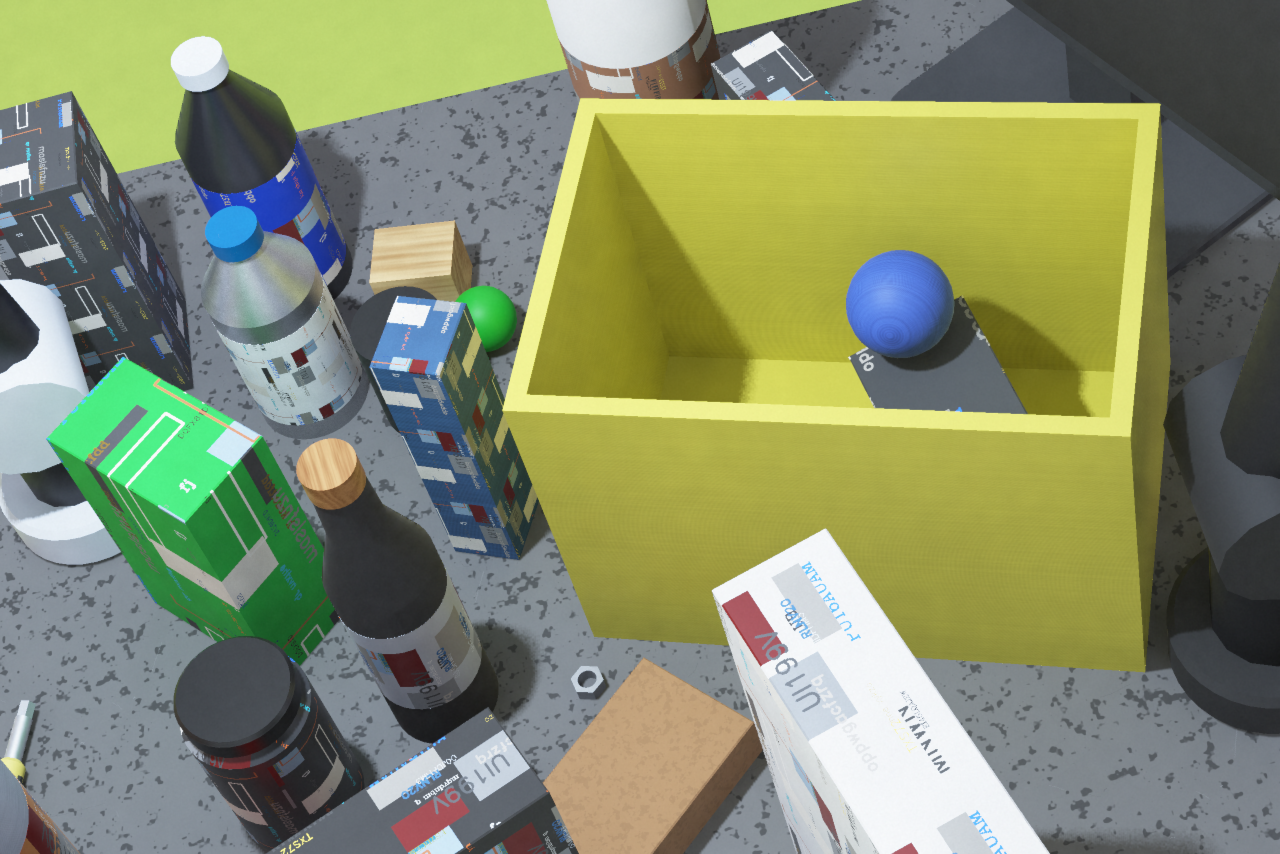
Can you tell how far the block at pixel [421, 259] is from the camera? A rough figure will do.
Roughly 1.5 m.

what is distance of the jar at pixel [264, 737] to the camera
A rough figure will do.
Roughly 1.3 m.

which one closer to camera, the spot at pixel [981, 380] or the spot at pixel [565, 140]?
The spot at pixel [981, 380].

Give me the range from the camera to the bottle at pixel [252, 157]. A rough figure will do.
Roughly 1.5 m.

